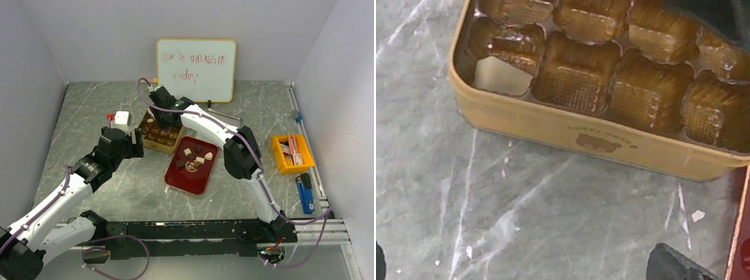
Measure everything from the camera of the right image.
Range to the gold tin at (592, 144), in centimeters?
30.8
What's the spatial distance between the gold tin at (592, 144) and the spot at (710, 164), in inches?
2.6
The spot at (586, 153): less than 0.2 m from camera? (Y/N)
N.
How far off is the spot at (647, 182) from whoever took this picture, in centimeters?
33.2
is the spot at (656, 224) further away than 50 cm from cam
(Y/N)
N.
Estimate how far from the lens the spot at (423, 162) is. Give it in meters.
0.317
